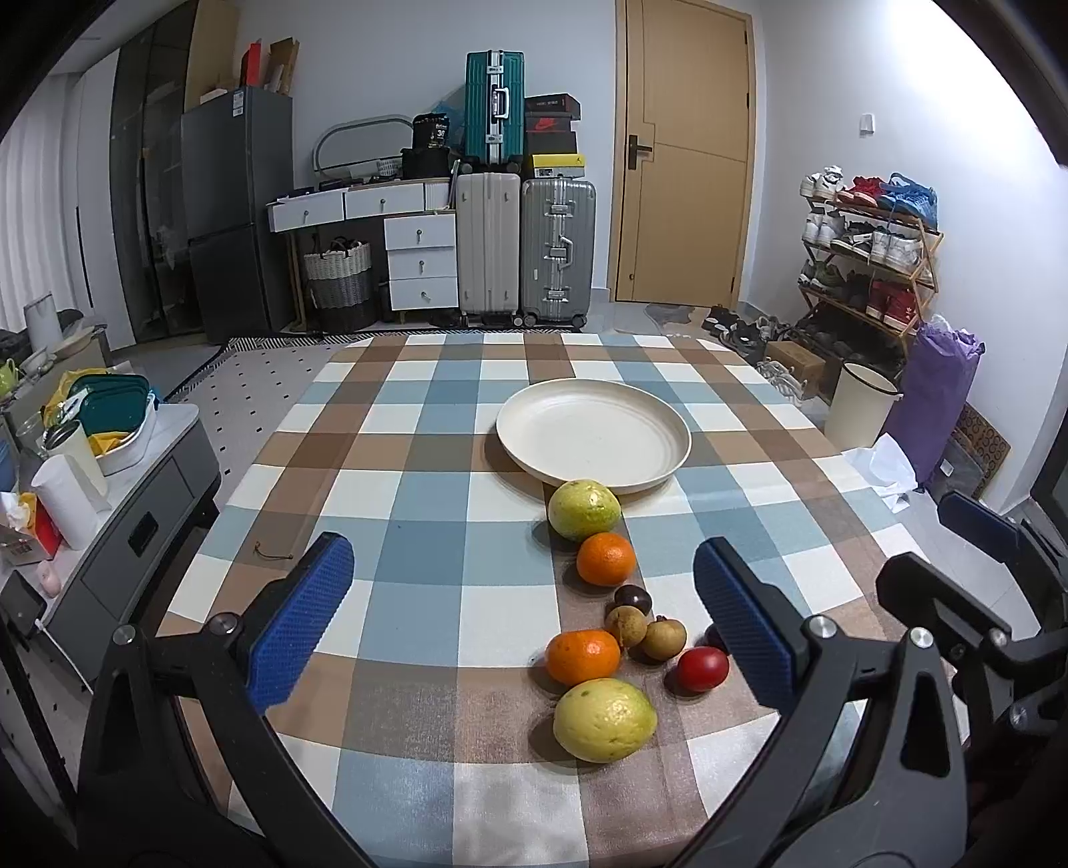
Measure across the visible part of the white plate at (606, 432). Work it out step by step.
Actual span ≈ 19.7 cm
Edge pixels: (497, 421), (689, 448)
Span in the image = √((689 − 497)² + (448 − 421)²) = 194 px
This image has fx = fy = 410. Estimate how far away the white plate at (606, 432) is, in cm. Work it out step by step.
Distance = focal length × actual span ÷ span in the image = 410 × 19.7 ÷ 194 = 41.6 cm
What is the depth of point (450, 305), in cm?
197.9
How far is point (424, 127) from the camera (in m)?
1.533
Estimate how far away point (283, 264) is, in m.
1.901
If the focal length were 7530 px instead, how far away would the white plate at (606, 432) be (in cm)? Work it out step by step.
Distance = focal length × actual span ÷ span in the image = 7530 × 19.7 ÷ 194 = 764.6 cm
